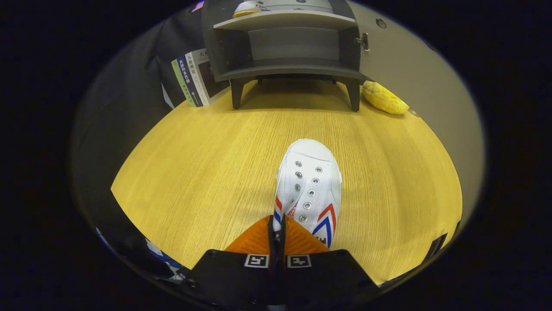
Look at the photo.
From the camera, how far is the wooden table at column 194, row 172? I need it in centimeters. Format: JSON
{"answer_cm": 22.8}
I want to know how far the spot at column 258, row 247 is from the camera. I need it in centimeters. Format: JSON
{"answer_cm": 8.5}
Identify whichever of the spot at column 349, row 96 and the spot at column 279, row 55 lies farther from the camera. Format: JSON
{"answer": "spot at column 279, row 55"}
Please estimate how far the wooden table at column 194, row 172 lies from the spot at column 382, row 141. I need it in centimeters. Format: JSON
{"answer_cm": 38.4}
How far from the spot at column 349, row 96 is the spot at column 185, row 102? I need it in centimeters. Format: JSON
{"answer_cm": 66.8}
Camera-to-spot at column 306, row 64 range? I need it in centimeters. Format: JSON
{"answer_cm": 27.0}
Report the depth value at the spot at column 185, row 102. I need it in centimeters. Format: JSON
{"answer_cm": 50.1}
